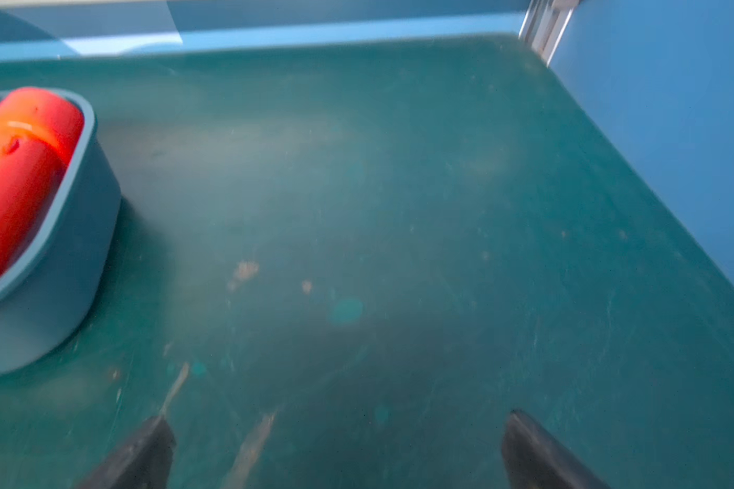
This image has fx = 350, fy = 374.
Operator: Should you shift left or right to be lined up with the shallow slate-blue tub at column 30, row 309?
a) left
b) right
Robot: a
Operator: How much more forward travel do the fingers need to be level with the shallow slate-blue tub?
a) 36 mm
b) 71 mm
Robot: b
